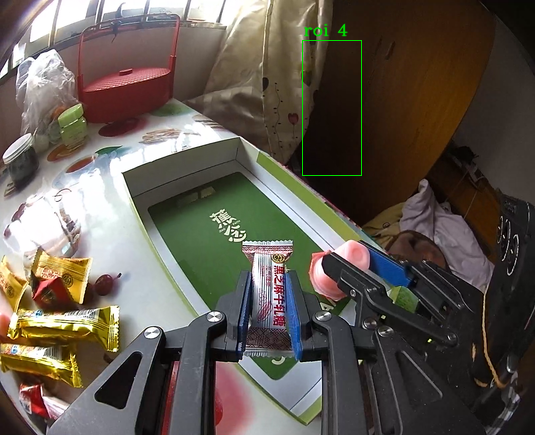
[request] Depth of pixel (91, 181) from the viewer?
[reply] 7.1 inches
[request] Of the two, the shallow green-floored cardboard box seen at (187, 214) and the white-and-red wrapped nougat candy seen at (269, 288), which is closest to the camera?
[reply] the white-and-red wrapped nougat candy
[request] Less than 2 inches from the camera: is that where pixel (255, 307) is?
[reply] no
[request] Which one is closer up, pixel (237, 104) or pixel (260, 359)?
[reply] pixel (260, 359)
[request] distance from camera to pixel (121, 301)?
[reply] 4.8 inches
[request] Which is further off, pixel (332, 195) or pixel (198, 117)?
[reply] pixel (332, 195)
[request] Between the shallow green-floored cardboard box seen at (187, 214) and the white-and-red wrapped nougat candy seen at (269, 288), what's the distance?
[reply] 4.6 inches
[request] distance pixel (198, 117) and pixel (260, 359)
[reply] 14.8 inches
